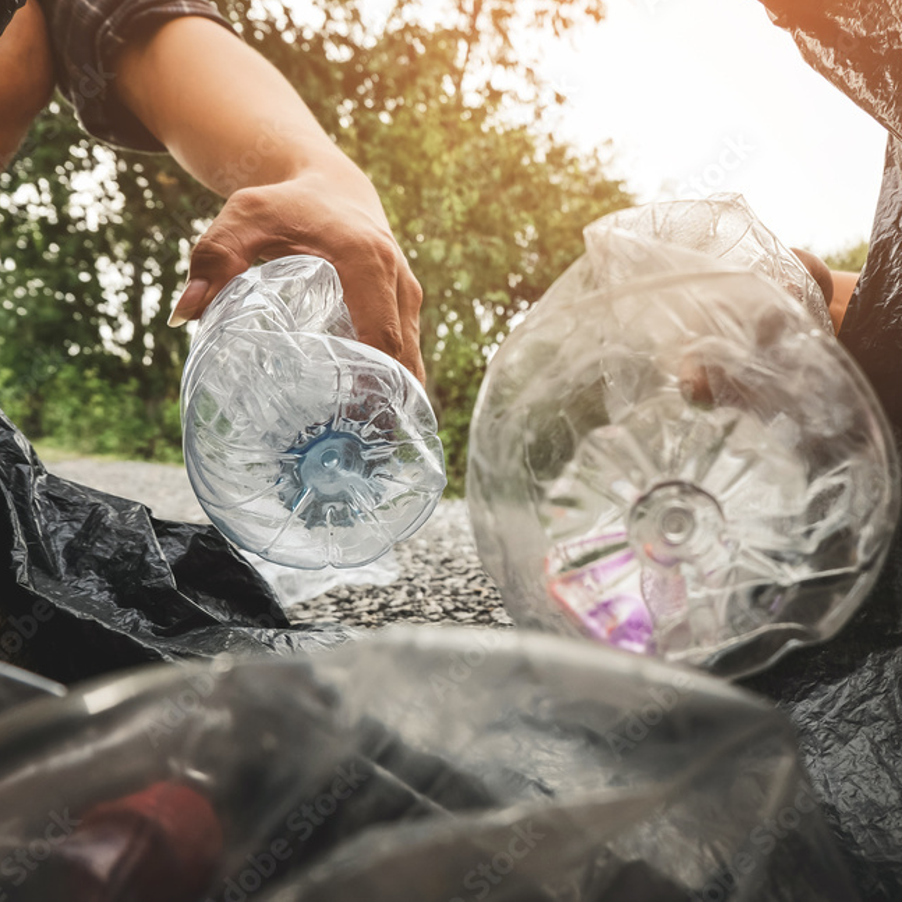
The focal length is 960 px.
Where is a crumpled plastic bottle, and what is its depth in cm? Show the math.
Position in the image: (681, 448)
Opposite edges: (639, 209), (727, 674)
Size in pixels = √((727 − 639)² + (674 − 209)²) = 473 px
Real size ≈ 11.0 cm
Depth = focal length × real size / size in pixels = 960 × 11.0 / 473 = 22.3 cm
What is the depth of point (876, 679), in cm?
24.8
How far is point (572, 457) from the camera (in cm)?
22.6
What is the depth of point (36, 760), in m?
0.158
